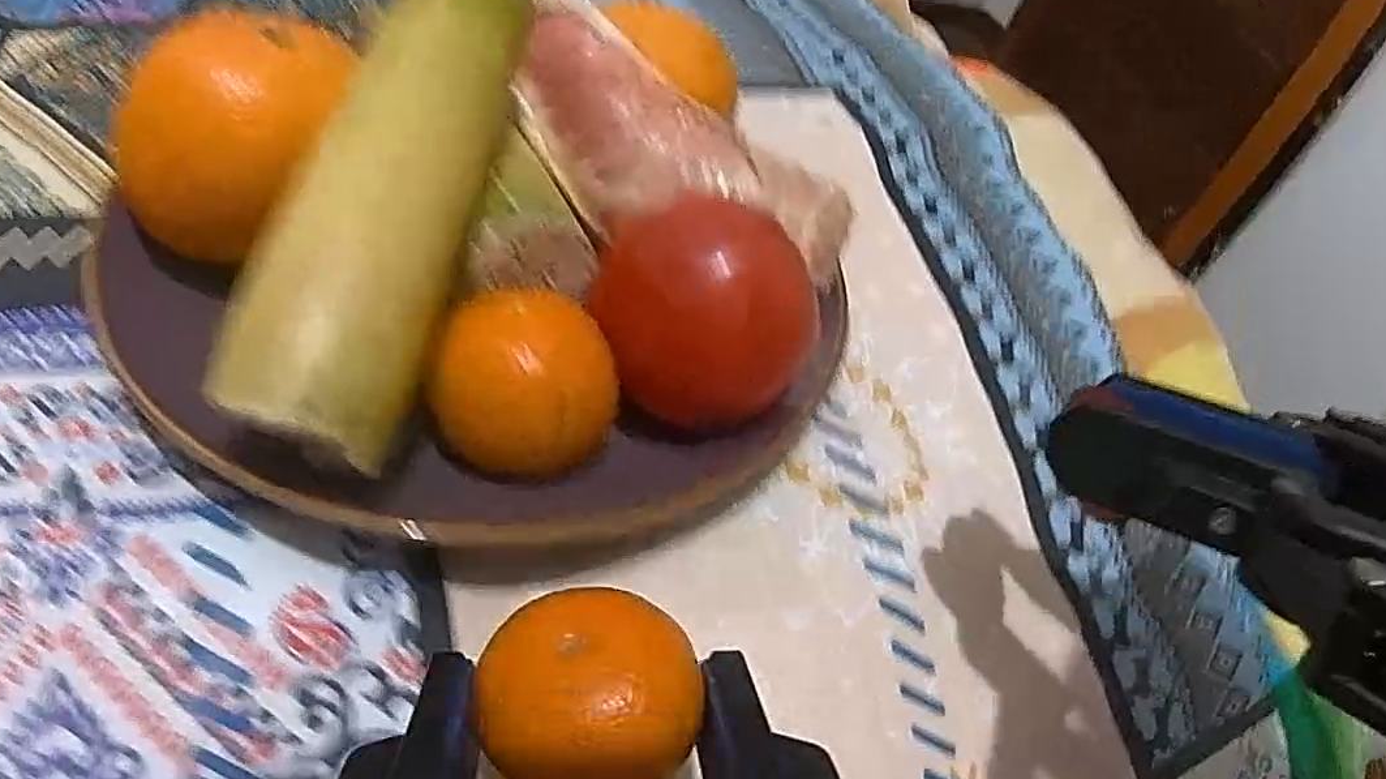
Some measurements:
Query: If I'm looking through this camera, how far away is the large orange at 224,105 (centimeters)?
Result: 14.2 cm
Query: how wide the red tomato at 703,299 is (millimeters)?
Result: 43 mm
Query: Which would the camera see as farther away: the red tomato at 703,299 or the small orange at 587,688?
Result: the red tomato
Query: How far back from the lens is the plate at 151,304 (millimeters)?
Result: 157 mm
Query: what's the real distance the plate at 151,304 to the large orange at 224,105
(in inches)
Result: 1.9 in
